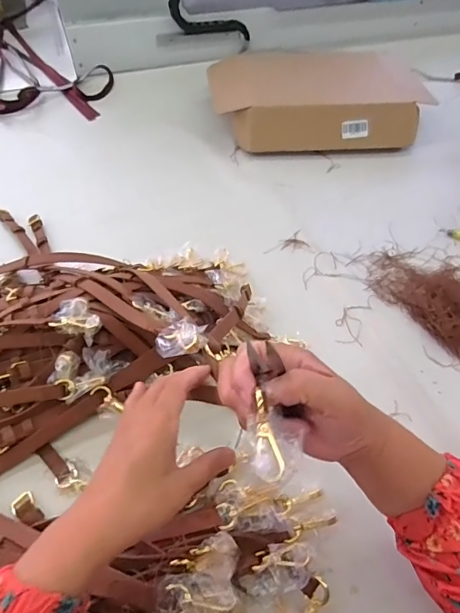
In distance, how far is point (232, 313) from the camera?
507mm

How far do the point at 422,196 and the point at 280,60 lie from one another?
39.3 centimetres

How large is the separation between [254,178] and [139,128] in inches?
12.56

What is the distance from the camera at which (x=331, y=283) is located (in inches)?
24.15

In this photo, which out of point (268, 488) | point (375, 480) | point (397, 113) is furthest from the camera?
point (397, 113)

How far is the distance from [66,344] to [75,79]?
80.7cm

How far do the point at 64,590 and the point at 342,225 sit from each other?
59.5 cm

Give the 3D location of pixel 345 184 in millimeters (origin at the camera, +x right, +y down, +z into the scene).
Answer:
(206, -218, 770)

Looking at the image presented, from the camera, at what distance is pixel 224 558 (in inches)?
14.36

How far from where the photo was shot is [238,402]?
0.300 metres

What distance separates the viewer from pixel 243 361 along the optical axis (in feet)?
0.992

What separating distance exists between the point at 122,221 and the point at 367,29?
971mm

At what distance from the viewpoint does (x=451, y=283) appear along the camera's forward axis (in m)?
0.578

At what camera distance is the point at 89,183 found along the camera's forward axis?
831 mm

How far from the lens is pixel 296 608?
1.184ft

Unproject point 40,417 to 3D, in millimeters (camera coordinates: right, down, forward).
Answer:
(-206, 121, 468)

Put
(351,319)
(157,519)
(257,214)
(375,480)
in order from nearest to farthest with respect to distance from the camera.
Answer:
(157,519)
(375,480)
(351,319)
(257,214)

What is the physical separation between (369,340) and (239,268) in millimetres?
207

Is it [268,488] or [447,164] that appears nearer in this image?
[268,488]

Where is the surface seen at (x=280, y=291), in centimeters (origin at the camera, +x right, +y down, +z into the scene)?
(7.2, -2.1, 61.2)

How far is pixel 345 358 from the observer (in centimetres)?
55.2

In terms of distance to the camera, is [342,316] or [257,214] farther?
[257,214]

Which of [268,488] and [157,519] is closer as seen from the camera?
[157,519]
